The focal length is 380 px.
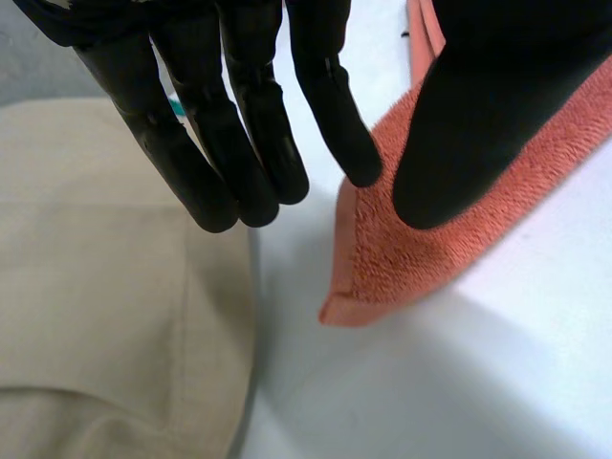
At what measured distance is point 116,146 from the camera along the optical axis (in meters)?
0.214

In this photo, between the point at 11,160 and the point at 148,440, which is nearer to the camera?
the point at 148,440

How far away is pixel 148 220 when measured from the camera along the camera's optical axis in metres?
0.191

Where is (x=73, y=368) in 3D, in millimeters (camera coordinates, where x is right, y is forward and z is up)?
(-93, 148, -54)

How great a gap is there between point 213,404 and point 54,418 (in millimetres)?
59

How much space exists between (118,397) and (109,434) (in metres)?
0.013

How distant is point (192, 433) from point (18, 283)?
0.331 ft

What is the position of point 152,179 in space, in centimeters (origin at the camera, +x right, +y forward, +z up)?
(-8.5, 20.7, 3.0)

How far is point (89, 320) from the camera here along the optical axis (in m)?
0.158

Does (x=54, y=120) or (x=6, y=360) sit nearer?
(x=6, y=360)

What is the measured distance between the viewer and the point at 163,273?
0.572 feet

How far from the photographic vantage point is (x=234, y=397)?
0.504 ft

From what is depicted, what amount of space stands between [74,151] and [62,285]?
0.082 metres

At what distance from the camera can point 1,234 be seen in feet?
0.565

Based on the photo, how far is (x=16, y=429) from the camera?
13.6cm

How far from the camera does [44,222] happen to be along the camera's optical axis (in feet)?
0.587

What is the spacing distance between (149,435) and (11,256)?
10.2 centimetres

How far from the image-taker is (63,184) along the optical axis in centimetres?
19.3

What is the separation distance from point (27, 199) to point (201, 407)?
5.26 inches

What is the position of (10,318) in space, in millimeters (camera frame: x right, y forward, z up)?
(-124, 155, -36)
